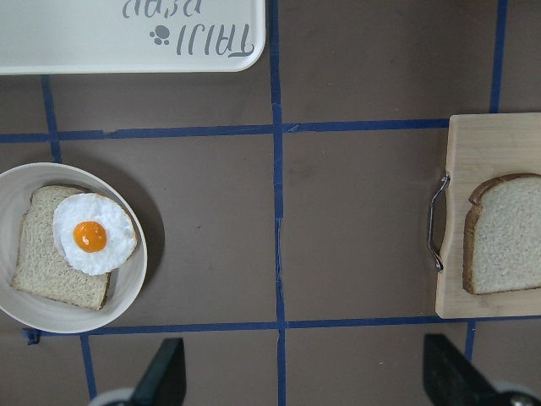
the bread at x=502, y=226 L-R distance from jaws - Right: 239 mm
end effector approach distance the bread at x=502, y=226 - 272 mm
